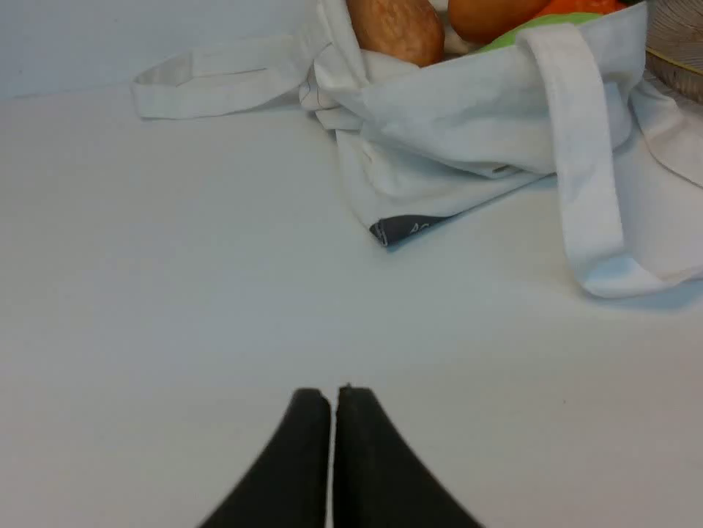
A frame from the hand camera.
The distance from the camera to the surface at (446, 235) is 36.6 centimetres.
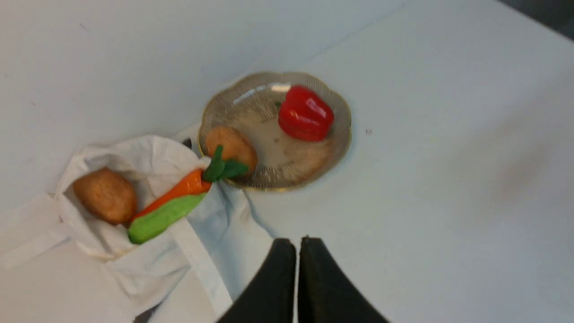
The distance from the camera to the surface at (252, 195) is 60.1 centimetres.
